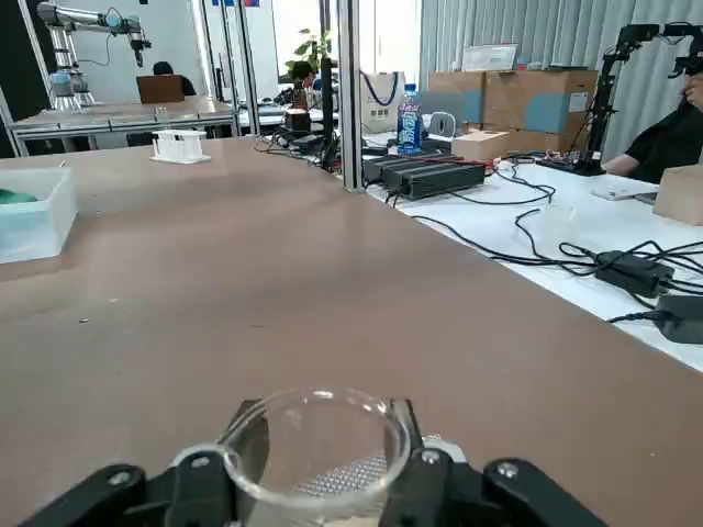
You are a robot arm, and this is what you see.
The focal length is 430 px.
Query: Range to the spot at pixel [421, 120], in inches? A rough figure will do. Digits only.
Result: 58
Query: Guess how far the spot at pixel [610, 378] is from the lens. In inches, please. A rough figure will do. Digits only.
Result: 16
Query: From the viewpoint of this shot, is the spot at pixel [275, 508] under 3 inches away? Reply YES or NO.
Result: NO
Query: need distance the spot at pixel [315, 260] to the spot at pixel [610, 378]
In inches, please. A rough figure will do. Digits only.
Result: 17
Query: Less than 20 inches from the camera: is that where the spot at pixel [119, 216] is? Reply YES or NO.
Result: NO
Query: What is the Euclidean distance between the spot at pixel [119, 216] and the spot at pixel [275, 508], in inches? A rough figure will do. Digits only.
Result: 39
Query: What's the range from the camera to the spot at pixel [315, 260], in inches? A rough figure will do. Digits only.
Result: 27
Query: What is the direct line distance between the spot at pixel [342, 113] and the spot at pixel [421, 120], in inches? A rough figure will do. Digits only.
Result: 22
